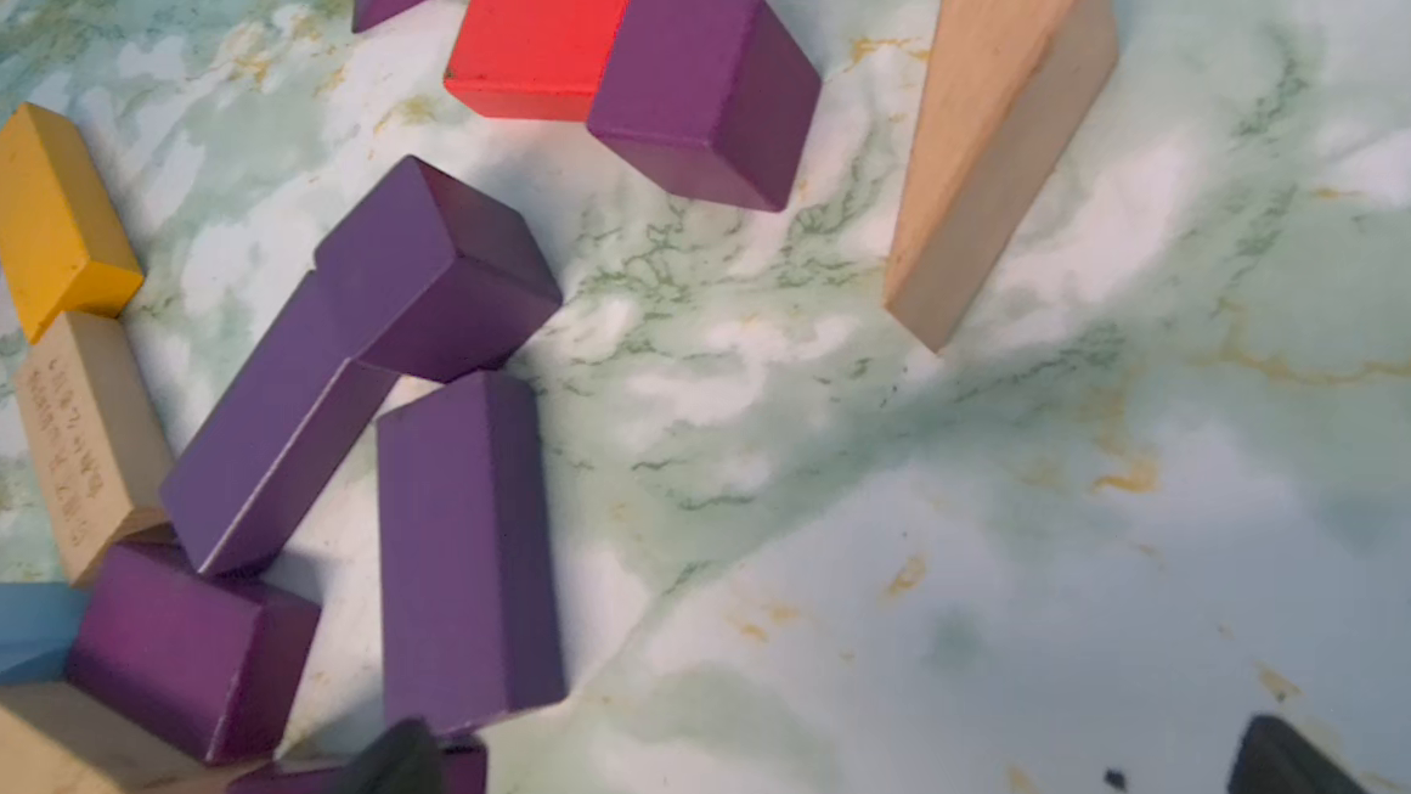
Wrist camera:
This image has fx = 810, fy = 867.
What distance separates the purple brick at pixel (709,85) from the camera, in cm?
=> About 14.0 centimetres.
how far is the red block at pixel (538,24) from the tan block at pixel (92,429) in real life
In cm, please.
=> About 14.9 centimetres.
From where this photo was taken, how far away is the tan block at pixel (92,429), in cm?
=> About 20.2 centimetres.
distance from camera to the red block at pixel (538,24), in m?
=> About 0.182 metres.
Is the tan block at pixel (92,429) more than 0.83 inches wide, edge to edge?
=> Yes.
